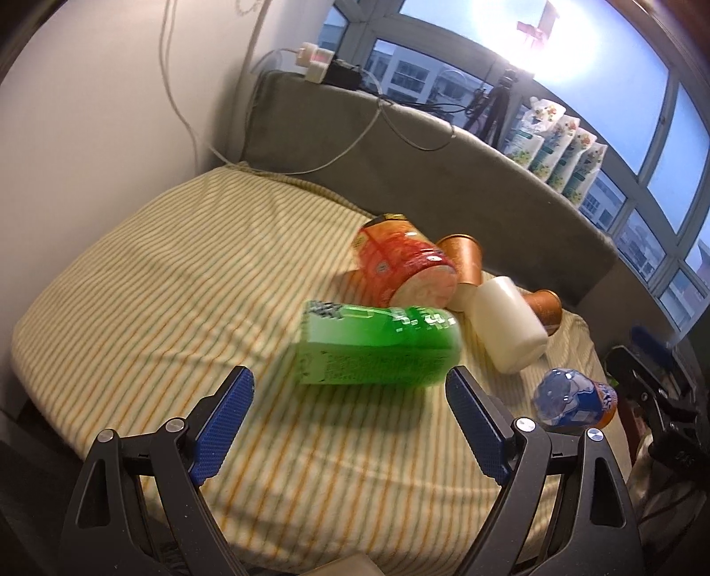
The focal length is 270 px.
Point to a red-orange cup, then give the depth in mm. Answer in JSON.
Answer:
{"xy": [404, 266], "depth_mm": 229}

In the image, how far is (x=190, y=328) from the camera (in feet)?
0.625

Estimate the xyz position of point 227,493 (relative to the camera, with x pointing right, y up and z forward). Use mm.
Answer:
(-73, -119, 119)

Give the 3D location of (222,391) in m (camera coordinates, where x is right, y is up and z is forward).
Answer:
(-0.047, -0.035, 0.088)

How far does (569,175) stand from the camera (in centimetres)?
45.8

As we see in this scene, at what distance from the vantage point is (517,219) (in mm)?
424

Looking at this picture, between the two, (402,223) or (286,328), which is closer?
(286,328)

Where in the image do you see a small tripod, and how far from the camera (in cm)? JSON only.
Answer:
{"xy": [493, 111], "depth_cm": 41.2}

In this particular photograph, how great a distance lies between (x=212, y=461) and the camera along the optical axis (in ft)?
0.218

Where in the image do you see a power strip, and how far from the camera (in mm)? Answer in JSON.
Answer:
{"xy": [315, 62], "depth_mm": 335}

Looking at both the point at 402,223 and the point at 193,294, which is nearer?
the point at 193,294

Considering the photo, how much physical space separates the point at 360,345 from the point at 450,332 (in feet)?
0.222

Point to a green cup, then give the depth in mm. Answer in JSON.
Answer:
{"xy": [377, 346], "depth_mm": 172}

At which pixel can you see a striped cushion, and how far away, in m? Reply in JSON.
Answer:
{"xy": [133, 288], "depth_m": 0.192}

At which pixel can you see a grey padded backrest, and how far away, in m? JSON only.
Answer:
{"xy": [488, 177], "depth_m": 0.396}

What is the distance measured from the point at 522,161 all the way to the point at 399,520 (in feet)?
2.294

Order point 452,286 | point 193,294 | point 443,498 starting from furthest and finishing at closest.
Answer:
point 452,286, point 193,294, point 443,498

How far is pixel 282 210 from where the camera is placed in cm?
36.2

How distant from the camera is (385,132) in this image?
389mm

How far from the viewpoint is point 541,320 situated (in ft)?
0.963

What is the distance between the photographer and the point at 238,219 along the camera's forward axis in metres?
0.318

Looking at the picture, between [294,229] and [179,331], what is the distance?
20.2 cm

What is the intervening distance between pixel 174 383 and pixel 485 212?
505 millimetres
